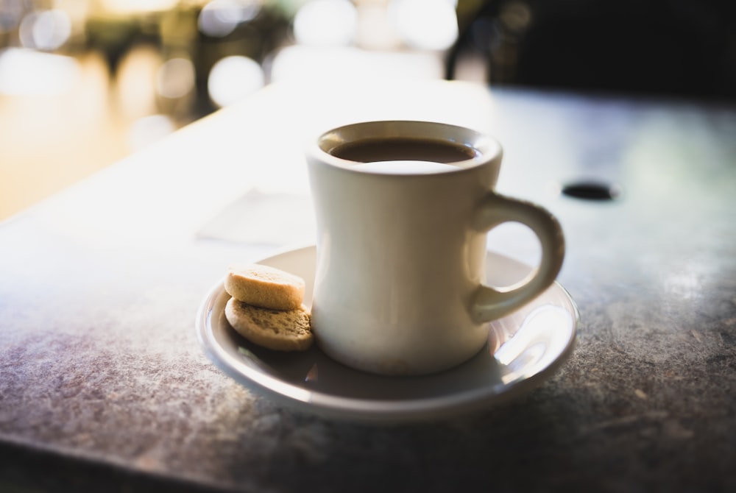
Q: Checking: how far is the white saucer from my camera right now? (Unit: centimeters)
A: 40.6 cm
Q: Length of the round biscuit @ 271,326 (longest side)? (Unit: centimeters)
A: 4.0 cm
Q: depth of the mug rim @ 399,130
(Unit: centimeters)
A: 44.9 cm
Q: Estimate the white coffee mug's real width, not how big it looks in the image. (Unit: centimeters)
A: 10.4 cm
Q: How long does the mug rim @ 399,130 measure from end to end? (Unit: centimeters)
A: 8.4 cm
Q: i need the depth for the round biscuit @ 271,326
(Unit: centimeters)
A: 43.2 cm
